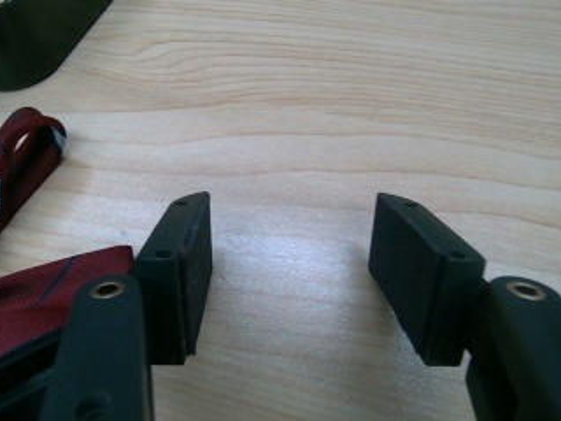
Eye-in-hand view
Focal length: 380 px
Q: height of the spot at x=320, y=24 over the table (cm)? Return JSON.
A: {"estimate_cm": 0.0}
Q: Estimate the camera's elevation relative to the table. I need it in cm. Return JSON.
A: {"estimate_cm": 10.4}
